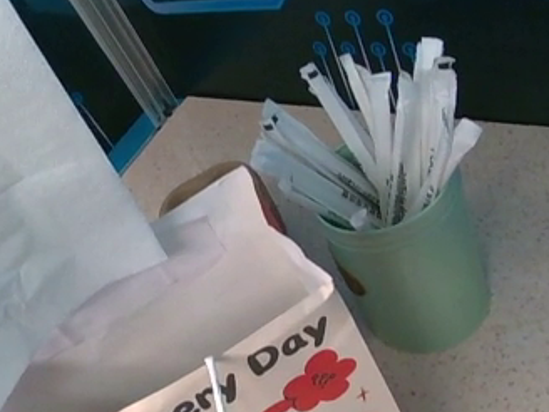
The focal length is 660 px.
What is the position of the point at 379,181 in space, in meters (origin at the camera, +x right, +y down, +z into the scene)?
(0.077, -0.018, 0.512)

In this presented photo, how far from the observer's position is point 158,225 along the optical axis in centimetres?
37.6

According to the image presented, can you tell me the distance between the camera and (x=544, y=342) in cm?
52.6

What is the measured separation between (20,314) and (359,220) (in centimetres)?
23.3

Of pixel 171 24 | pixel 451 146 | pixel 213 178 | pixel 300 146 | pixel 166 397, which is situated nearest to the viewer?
pixel 166 397

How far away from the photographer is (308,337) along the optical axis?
12.10 inches

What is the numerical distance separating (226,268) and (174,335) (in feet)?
0.198

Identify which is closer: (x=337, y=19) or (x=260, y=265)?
(x=260, y=265)

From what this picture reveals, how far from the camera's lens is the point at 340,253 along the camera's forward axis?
49.1 cm

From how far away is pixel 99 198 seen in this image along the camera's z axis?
261mm

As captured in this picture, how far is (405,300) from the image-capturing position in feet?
1.665

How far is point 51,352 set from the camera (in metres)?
0.393

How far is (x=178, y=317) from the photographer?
42.2 centimetres

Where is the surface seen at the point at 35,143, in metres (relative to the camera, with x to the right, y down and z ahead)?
(-0.089, -0.024, 0.236)

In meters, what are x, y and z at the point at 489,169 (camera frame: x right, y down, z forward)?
(0.203, -0.033, 0.664)

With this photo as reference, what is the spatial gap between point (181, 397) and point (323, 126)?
550 mm

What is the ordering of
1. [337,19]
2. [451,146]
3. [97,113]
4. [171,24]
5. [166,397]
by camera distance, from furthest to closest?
[97,113] → [171,24] → [337,19] → [451,146] → [166,397]

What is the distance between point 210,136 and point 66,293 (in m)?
0.619

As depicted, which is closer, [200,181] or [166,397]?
[166,397]

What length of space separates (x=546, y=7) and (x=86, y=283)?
1.554ft

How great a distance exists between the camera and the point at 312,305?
297mm

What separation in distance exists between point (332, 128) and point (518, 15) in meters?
0.247

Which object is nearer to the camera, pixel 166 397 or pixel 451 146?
pixel 166 397
